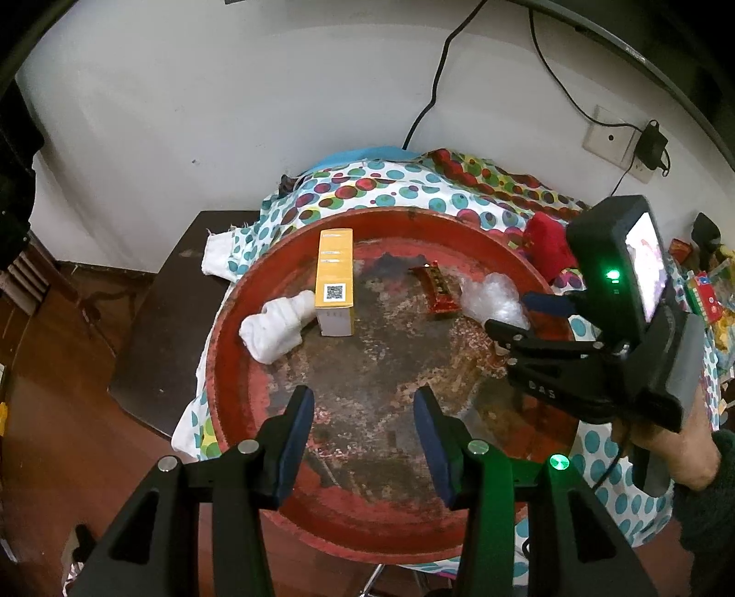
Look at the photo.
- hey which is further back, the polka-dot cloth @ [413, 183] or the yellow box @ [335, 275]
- the polka-dot cloth
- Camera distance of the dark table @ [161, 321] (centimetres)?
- approx. 43.3 cm
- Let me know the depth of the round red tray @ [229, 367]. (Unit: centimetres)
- approx. 21.9 cm
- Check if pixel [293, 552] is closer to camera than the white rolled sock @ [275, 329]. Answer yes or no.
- no
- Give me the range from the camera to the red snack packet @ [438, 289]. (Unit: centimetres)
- approx. 25.7 cm
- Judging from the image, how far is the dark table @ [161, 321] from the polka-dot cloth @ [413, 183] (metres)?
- approx. 0.493 m
